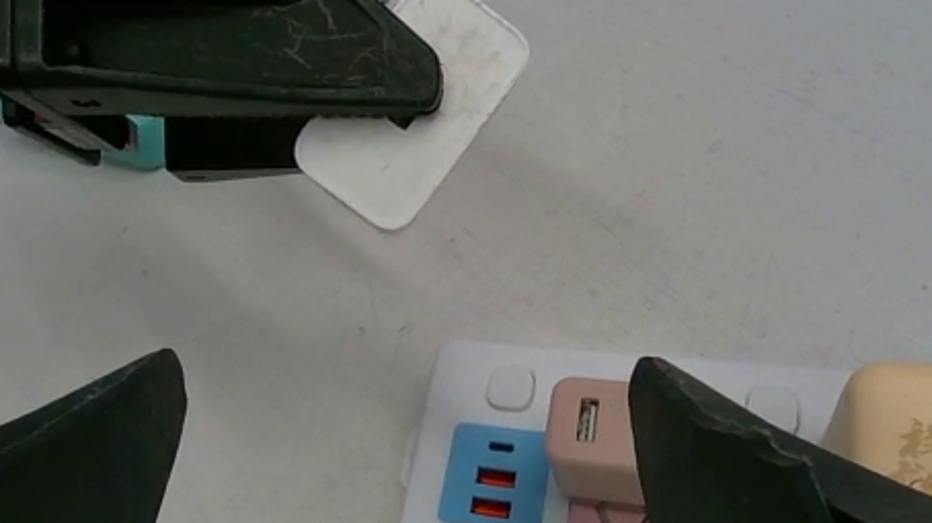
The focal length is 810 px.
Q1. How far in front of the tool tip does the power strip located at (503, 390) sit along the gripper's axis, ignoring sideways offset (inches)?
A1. 2.6

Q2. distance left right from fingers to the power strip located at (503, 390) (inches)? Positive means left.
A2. -1.1

